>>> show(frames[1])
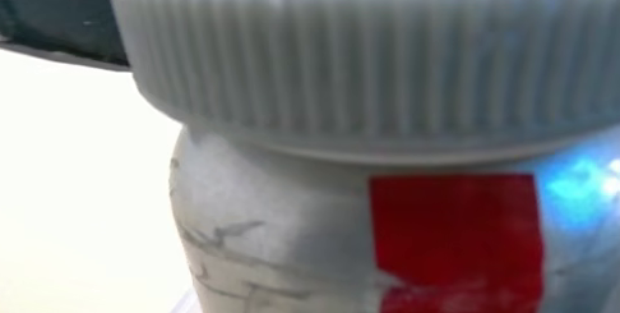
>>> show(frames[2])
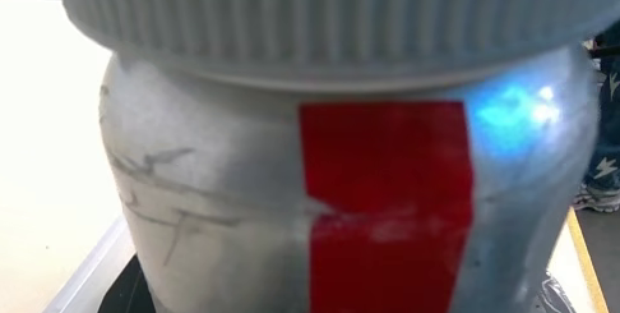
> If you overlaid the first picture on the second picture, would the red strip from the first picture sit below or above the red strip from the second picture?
below
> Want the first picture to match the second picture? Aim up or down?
down
